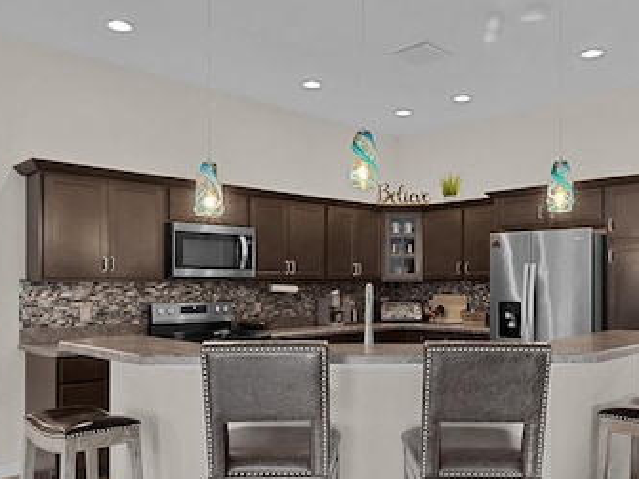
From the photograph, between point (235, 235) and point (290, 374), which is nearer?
point (290, 374)

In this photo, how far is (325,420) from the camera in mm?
2131

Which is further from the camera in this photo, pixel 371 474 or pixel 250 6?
pixel 250 6

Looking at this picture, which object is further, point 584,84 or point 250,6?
point 584,84

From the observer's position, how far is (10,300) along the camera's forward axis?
15.2 ft

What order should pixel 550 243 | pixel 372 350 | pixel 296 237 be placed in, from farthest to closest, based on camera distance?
pixel 296 237 → pixel 550 243 → pixel 372 350

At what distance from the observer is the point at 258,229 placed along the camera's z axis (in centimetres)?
570

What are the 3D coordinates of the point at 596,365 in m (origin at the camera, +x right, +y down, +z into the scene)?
(1.28, 0.58, 2.87)

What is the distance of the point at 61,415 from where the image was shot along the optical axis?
2.80 metres

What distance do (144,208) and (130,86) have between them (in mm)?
1042

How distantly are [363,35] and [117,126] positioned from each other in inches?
81.3

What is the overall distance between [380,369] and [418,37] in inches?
105

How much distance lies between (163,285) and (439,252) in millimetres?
2722

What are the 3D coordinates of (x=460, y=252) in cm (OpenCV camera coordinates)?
(139, 14, 629)

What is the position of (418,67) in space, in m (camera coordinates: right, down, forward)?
(0.78, -1.31, 5.10)

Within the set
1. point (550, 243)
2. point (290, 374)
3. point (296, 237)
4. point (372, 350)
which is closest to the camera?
point (290, 374)

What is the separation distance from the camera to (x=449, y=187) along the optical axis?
651 cm

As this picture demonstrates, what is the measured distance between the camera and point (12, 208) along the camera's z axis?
4.73 metres

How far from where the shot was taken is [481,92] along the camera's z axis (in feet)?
18.7

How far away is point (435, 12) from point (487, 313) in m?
3.11

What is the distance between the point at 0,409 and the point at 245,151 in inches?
114

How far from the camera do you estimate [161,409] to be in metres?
2.79

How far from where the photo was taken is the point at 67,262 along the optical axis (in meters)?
4.61
